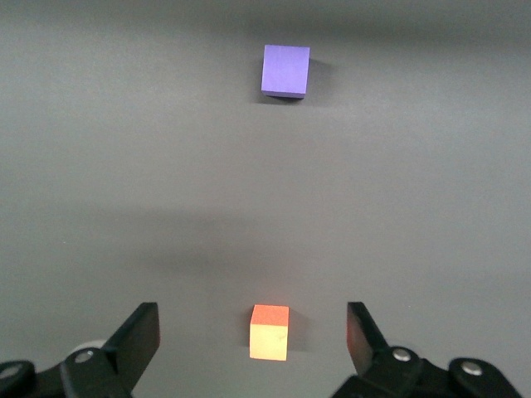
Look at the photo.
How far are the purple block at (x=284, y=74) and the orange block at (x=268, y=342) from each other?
I get 41.0 centimeters.
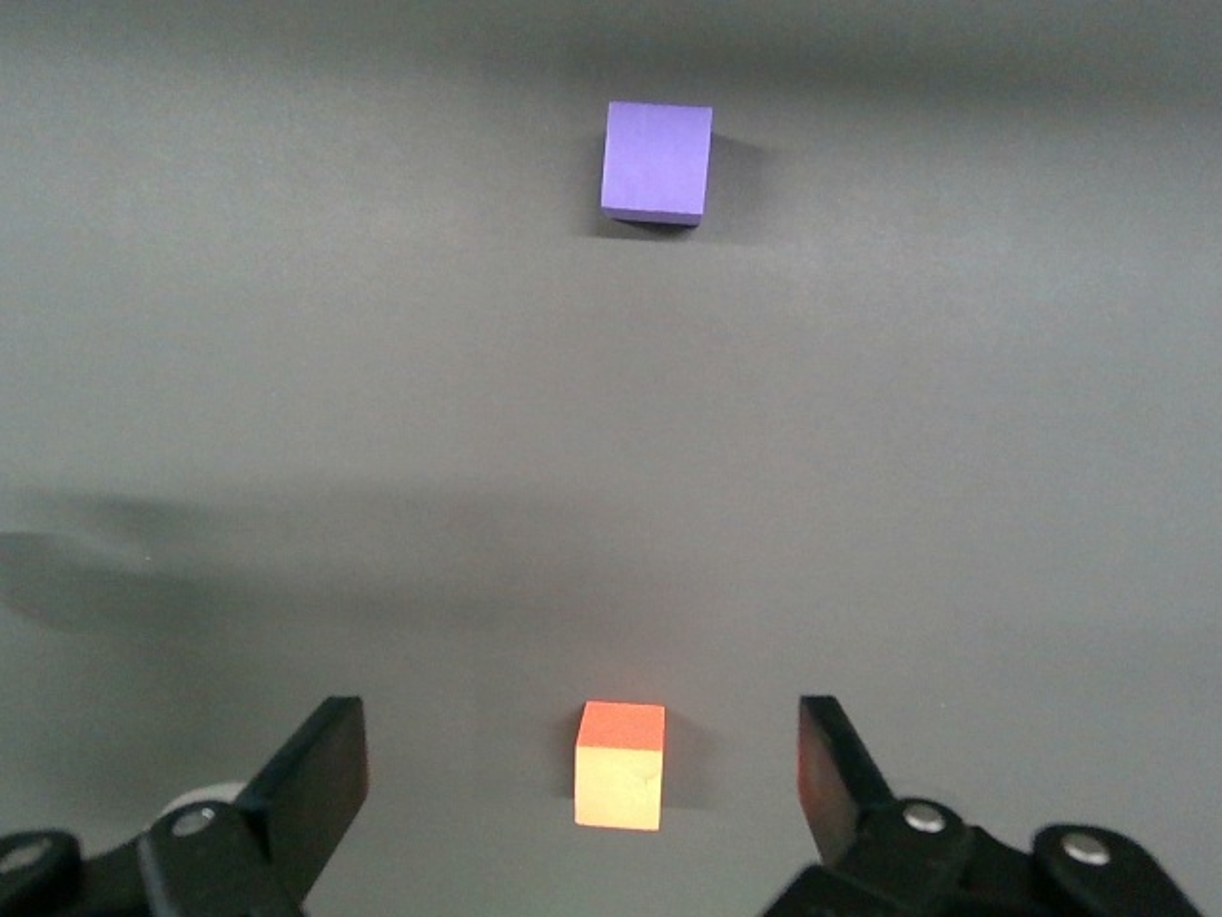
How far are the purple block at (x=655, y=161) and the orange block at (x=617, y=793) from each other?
I get 41.9 centimeters.
